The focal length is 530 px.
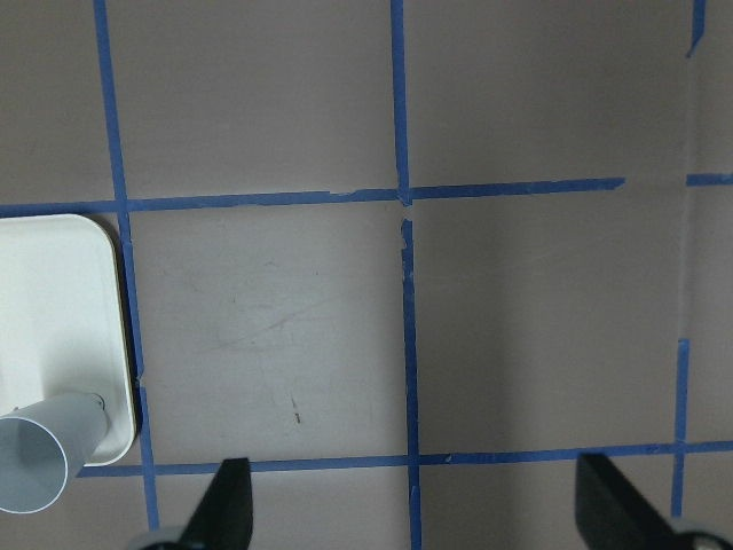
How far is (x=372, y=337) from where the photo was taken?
46.7 cm

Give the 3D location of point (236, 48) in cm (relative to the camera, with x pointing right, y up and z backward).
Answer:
(-10.8, 18.6, -43.2)

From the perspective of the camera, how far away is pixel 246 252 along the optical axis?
45.6 centimetres

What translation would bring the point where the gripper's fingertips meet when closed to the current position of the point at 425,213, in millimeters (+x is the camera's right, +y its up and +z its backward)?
(35, 111, -291)

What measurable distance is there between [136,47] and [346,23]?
0.564 ft

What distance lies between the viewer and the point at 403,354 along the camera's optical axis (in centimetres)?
47.0

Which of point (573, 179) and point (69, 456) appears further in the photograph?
point (573, 179)

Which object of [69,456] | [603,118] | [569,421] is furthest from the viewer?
[569,421]

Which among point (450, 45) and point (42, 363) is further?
point (42, 363)

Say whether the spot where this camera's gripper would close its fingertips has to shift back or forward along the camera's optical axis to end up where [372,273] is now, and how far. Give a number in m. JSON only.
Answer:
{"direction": "forward", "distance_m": 0.299}

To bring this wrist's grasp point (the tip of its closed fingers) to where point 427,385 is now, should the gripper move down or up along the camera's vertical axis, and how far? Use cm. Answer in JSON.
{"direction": "down", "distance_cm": 3.9}

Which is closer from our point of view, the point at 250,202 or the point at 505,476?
the point at 250,202

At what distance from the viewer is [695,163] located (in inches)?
17.55

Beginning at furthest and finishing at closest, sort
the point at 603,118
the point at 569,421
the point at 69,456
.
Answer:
the point at 569,421, the point at 603,118, the point at 69,456

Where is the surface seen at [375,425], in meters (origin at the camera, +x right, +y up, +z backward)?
(0.005, -0.134, -0.479)

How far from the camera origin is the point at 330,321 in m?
0.465

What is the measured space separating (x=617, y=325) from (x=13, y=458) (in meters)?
0.520

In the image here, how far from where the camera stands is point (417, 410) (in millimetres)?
477

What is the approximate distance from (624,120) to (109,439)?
52.5 cm

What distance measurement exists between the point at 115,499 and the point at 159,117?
1.137ft

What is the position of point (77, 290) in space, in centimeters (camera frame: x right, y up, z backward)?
(-25.2, -1.2, -45.8)

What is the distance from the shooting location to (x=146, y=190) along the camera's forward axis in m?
0.449

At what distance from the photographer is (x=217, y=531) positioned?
0.373 feet

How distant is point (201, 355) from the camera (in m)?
0.470

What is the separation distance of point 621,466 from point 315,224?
0.354 m

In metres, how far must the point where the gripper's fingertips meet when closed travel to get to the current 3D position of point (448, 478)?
0.355

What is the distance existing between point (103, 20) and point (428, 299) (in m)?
0.353
